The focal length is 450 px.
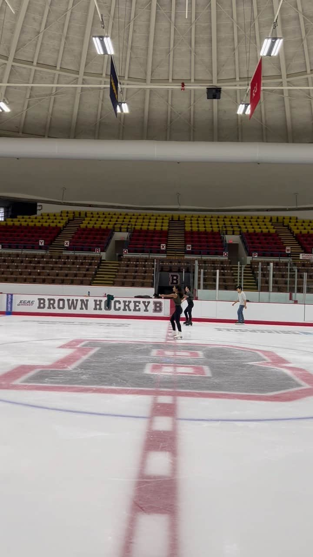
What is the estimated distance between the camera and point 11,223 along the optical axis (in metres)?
29.6

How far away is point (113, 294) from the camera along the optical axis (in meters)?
18.7

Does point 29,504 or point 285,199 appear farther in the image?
point 285,199

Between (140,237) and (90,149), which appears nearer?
(90,149)

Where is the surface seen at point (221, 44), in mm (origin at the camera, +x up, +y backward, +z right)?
(11029, -20984, 3042)

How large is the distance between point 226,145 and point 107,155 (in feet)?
19.9

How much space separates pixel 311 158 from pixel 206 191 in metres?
8.02

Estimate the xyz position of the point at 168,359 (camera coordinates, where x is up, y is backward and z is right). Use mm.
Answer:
(-1310, -7199, 200)

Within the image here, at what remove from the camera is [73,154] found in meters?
22.9

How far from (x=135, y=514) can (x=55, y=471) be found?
0.68 meters

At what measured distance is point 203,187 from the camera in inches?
1107

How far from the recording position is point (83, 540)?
183 centimetres

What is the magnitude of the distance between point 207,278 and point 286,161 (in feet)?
28.5

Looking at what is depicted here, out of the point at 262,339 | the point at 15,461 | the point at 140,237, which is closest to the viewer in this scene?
the point at 15,461

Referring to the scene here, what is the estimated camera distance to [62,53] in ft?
70.0

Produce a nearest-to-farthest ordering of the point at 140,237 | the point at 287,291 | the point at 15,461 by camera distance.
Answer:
the point at 15,461 → the point at 287,291 → the point at 140,237

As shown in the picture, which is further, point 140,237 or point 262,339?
point 140,237

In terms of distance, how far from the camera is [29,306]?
1775 centimetres

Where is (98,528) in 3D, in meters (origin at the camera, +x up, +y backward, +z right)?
(-1.08, -1.93, -0.25)

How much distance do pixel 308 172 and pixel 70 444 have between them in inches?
980

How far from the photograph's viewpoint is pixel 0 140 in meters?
22.7

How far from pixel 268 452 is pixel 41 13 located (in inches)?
856

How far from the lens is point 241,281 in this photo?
18.4 metres
